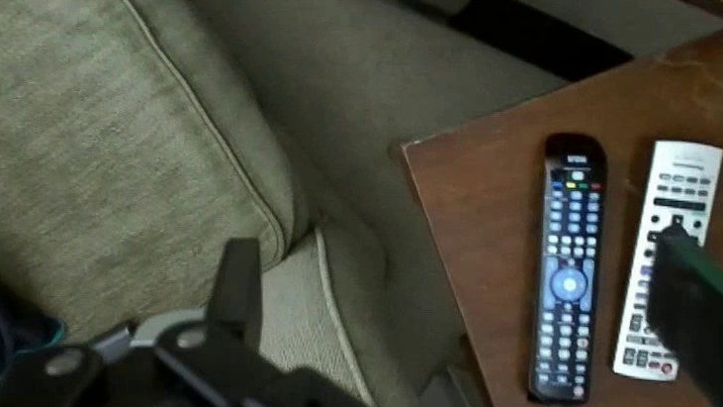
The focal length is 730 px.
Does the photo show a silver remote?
yes

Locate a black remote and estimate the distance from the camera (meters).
(x=569, y=273), 0.581 m

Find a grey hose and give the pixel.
not in frame

